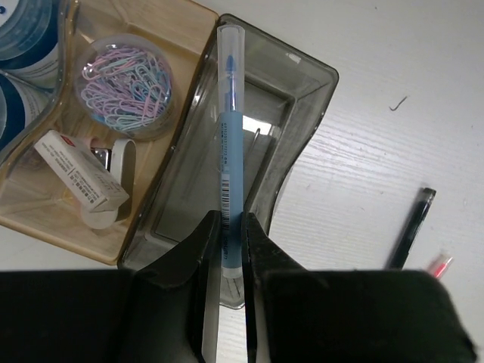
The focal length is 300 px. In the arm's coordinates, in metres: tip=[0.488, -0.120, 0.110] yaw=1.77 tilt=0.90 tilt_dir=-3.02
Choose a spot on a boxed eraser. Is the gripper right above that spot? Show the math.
Boxed eraser: at (66, 154)
Going straight down, the gripper lands at: (232, 217)
Error right in the picture ≈ -0.096 m
Error up in the picture ≈ 0.035 m
Picture right, in the arm's axes = (cos(yaw), sin(yaw)) = (cos(1.77), sin(1.77)) = (-0.198, 0.980)
Picture up, in the arm's axes = (-sin(yaw), cos(yaw)) = (-0.980, -0.198)
Move = error right × picture right + error up × picture up = -0.096 × (-0.198, 0.980) + 0.035 × (-0.980, -0.198) = (-0.015, -0.101) m
Goal = tip + move = (0.488, -0.120) + (-0.015, -0.101) = (0.473, -0.221) m
Length of the move = √((-0.015)² + (-0.101)²) = 0.102 m
Lined up (within 0.02 m)? 0.102 ≥ 0.02, so no
